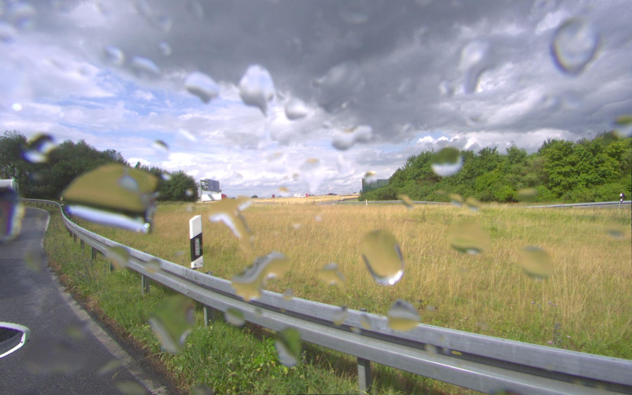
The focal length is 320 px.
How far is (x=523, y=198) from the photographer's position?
4895cm

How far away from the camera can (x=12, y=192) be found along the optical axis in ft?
70.7

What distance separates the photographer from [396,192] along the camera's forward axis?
77.1 meters

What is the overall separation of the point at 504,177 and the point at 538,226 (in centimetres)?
3385

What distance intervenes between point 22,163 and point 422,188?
67.3 metres

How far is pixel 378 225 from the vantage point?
60.0ft

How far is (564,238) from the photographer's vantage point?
16661 millimetres

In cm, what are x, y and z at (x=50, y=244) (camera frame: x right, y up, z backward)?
(-767, -113, -934)

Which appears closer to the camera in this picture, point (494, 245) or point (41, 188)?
point (494, 245)

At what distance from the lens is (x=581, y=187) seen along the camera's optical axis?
140ft

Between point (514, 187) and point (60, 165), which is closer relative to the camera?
point (514, 187)

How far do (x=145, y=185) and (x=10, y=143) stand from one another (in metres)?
21.2

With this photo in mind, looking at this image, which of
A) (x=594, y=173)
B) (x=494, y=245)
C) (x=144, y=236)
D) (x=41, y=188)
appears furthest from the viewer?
(x=41, y=188)

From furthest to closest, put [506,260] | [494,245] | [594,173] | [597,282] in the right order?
[594,173]
[494,245]
[506,260]
[597,282]

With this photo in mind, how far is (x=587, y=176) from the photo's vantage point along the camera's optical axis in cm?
4184

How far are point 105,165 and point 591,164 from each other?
244 ft

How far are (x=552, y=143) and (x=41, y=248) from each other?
63.2 metres

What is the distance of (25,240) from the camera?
11.2m

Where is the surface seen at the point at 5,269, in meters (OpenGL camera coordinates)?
(-6.63, -1.36, -6.90)

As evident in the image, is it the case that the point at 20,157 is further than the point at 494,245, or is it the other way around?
the point at 20,157

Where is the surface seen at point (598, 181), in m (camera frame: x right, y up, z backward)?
(35.85, 2.72, -41.12)

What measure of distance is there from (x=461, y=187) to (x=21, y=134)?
249 feet

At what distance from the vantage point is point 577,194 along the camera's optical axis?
42.3 meters
